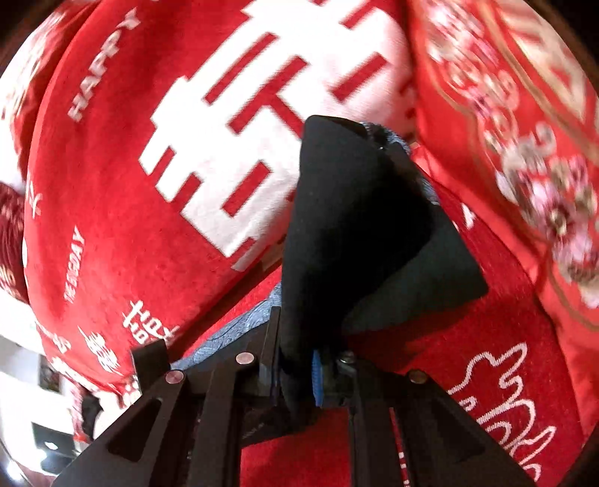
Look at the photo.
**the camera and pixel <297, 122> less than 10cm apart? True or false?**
false

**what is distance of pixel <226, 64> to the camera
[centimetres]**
roughly 19.3cm

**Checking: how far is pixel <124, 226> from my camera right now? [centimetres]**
roughly 28.1cm

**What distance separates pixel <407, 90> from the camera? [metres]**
roughly 0.201m

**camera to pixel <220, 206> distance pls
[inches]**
roughly 10.8in

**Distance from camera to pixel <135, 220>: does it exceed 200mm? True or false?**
true

